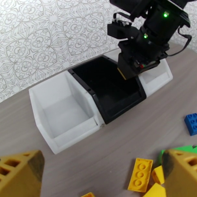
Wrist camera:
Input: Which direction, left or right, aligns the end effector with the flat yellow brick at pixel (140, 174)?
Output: right
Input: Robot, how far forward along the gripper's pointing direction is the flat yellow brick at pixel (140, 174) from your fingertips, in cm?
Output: 5.3 centimeters
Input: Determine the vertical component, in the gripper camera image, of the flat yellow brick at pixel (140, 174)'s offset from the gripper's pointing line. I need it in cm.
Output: down 13.1 centimeters
